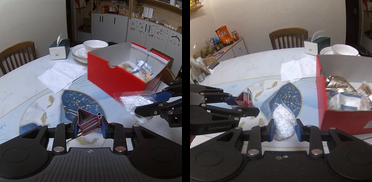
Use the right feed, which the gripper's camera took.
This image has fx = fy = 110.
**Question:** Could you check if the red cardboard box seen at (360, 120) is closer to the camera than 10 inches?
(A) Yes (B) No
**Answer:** A

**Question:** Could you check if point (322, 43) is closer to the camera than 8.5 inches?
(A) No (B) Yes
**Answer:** A

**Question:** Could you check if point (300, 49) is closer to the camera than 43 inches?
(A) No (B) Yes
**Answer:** B

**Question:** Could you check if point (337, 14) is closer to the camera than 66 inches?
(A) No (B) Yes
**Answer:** B

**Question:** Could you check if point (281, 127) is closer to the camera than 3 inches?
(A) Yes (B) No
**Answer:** B

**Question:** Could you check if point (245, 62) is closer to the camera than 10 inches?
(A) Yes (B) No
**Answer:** B

